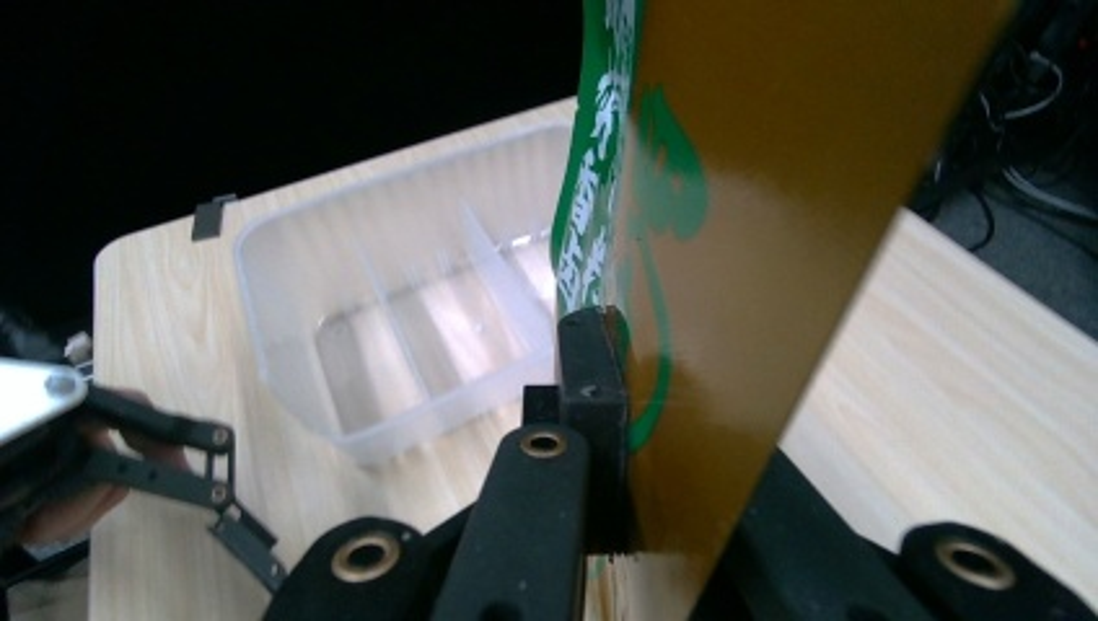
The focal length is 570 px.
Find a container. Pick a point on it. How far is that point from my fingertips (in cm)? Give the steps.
Where the fingertips would meet: pixel (592, 343), depth ≈ 11.2 cm
Container: pixel (394, 275), depth ≈ 40.6 cm
Ahead = object depth - fingertip depth = 40.6 - 11.2 = 29.4 cm
Right of the fingertips ≈ -11.9 cm
Down from the fingertips ≈ -3.2 cm
Total distance = √(ahead² + right² + down²) = √(29.4² + (-11.9)² + (-3.2)²) = 31.9 cm
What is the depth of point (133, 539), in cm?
30.9
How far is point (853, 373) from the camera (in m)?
0.36
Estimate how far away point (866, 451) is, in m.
0.33
